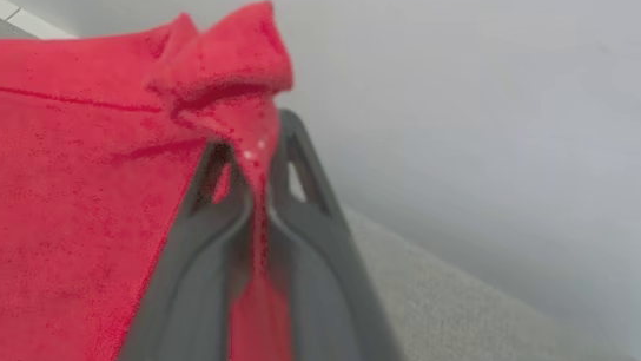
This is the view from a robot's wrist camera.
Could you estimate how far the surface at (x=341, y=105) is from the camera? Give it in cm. 53.9 cm
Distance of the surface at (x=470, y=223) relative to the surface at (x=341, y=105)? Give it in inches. 6.8 in
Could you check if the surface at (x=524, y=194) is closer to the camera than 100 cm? Yes
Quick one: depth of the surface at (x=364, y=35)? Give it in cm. 46.7 cm
